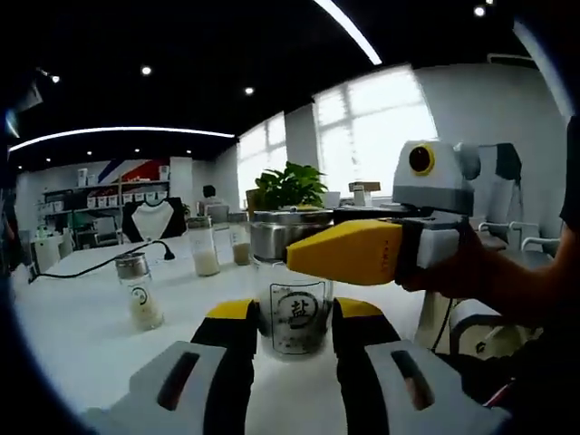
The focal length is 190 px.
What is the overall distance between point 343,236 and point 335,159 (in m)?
2.70

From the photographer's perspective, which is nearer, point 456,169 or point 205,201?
point 456,169

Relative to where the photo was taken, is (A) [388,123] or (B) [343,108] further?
(B) [343,108]

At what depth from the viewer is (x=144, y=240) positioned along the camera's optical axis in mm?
880

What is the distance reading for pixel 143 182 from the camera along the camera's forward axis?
3.56 metres

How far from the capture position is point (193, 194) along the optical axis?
465.1 cm

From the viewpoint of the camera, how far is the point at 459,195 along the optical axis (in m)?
0.10

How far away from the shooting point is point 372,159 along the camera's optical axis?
2219 mm

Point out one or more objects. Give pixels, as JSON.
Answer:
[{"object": "white table", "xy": [82, 335]}]

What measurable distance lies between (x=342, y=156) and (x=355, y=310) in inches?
104.45

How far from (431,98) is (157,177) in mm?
5819

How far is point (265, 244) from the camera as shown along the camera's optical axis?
8.3 centimetres

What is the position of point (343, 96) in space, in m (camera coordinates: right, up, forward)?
(0.694, 1.773, 2.358)

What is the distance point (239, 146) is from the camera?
13.897ft

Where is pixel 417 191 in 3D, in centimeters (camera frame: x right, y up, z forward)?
(10.1, 2.1, 13.5)

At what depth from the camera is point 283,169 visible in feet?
10.90

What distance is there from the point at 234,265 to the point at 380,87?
2737mm
